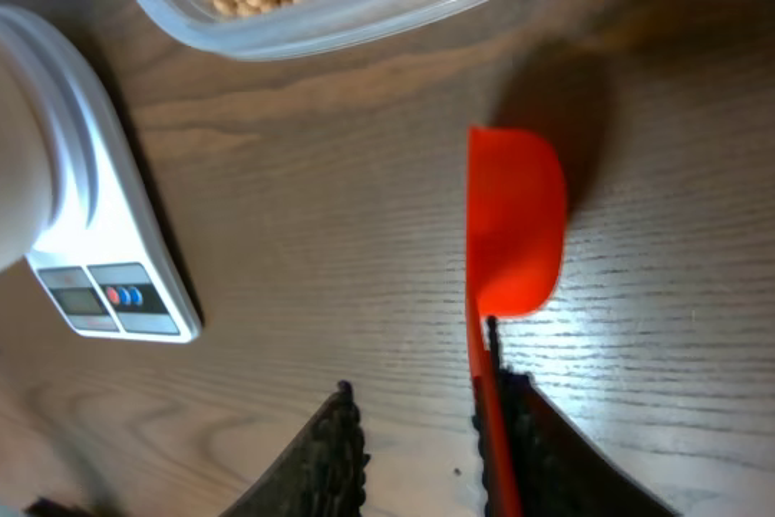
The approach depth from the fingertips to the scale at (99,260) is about 20.3 cm.
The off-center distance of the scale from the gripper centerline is 21.1 cm left.
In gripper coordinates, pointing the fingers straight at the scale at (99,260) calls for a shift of 21.1 cm left and 5.9 cm down.
